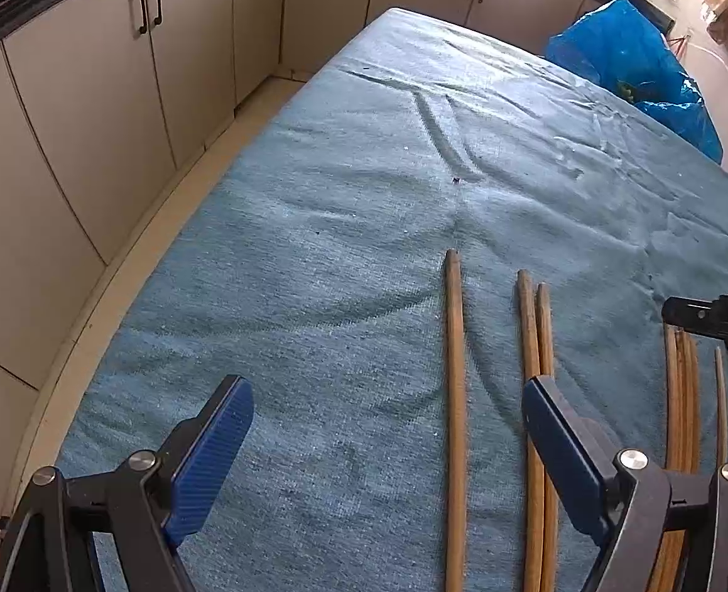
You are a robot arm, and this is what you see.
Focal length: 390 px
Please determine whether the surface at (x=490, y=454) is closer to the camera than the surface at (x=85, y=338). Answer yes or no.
Yes.
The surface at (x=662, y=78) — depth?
About 52.9 centimeters.
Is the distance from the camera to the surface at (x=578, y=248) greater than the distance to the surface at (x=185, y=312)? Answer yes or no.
Yes.
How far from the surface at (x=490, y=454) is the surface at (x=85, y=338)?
About 108.3 centimeters.
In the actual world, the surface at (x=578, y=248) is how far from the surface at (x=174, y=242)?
About 25.7 centimeters.
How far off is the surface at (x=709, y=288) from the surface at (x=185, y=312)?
About 40.9 centimeters.
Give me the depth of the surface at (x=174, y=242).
About 18.9 centimeters.
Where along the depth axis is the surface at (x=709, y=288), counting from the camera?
About 24.8 centimeters.
